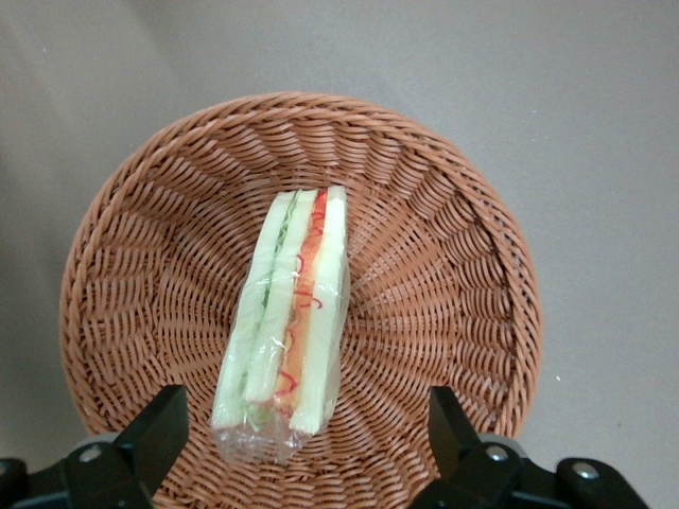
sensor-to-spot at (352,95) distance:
28.2 centimeters
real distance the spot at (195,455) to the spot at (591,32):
39.8 centimeters
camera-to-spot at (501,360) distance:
25.7 centimeters
